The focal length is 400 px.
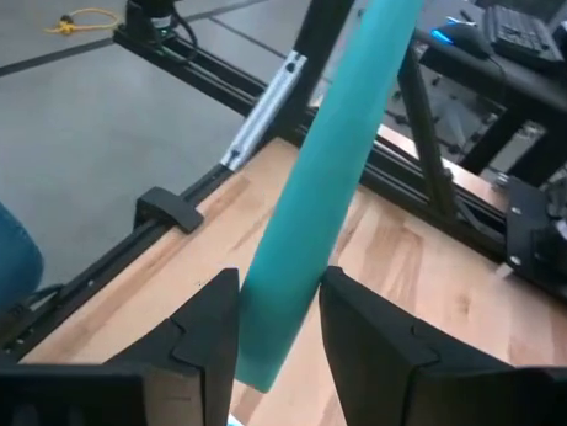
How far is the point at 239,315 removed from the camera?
10.0cm

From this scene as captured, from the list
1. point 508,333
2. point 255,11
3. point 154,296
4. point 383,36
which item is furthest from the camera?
point 255,11

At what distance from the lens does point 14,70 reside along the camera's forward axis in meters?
1.767

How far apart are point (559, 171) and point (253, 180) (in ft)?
2.614

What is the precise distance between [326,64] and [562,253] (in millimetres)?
335

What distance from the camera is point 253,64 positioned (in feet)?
8.826

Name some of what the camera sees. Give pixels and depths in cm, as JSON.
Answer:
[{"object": "teal handle", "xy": [331, 175], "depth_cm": 10.1}]

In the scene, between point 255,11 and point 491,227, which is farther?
point 255,11

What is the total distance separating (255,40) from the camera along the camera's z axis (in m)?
2.877

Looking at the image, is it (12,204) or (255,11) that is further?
(255,11)

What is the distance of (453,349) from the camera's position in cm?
6.6

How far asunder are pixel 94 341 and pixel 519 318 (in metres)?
0.414

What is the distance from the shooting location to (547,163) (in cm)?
93.1

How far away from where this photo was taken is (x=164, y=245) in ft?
1.112

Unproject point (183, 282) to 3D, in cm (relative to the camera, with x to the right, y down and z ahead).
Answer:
(-8.2, 5.7, 32.0)

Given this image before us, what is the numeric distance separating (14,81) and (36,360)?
6.418 feet

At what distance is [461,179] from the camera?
1.995 ft

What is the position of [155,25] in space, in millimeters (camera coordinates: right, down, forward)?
(-178, -260, 536)
